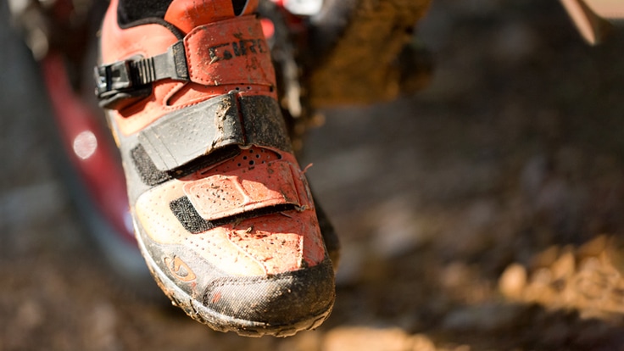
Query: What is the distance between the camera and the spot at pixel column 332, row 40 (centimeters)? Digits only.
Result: 72
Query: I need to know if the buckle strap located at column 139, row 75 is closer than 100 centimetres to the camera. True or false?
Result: True.
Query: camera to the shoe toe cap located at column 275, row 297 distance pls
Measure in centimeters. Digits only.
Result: 51
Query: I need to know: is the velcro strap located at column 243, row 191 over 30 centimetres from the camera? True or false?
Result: True.
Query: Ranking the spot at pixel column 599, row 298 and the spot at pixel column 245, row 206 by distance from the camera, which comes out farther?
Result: spot at pixel column 599, row 298
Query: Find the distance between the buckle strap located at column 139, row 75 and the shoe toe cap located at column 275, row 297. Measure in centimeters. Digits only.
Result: 17
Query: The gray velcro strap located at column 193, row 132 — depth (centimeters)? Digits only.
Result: 55
